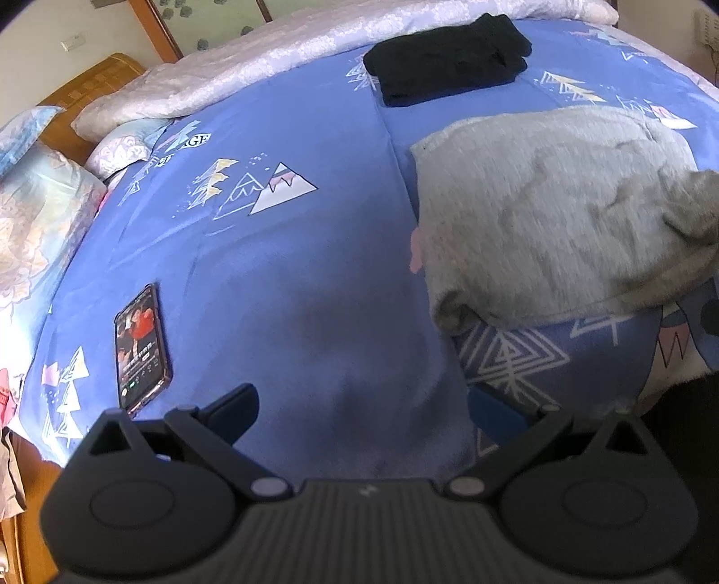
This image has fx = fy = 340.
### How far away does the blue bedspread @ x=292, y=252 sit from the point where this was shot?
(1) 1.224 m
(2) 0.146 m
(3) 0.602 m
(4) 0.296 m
(4)

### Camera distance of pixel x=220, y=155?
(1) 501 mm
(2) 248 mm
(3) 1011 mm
(1)

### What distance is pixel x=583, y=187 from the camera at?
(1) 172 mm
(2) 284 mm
(1)

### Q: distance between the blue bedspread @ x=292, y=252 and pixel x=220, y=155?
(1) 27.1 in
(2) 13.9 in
(2)

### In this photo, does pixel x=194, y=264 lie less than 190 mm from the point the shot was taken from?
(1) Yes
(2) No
(2)

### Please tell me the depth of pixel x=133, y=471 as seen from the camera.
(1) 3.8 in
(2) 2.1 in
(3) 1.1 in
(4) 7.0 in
(2)

